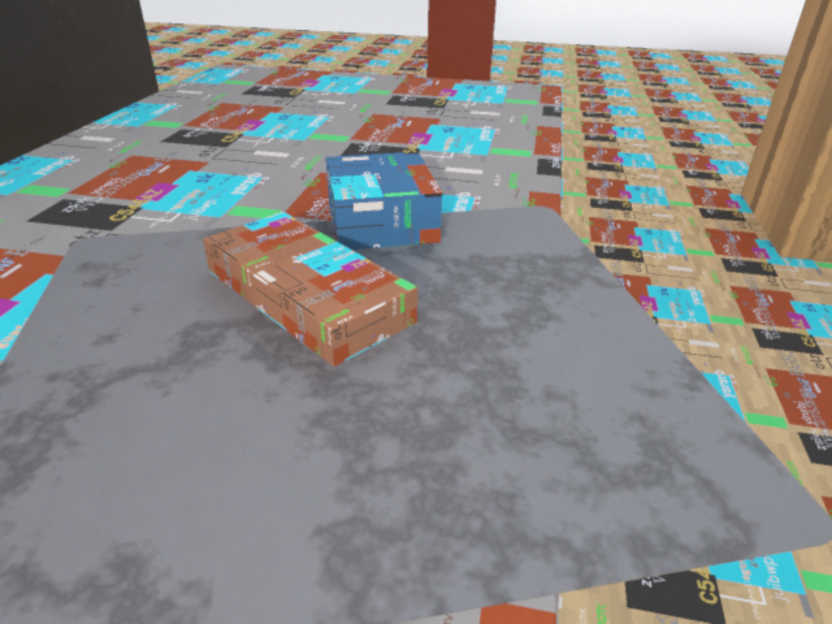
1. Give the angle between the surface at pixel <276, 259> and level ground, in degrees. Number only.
0
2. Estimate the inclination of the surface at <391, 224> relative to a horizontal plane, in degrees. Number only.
90
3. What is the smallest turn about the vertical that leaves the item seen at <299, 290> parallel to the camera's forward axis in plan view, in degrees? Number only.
44
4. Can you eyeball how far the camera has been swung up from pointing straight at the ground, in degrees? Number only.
56
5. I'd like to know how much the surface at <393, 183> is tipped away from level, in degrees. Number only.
0
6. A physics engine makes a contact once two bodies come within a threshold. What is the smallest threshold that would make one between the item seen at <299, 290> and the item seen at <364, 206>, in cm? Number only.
2.2
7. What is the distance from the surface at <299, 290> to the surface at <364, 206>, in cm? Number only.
11.1
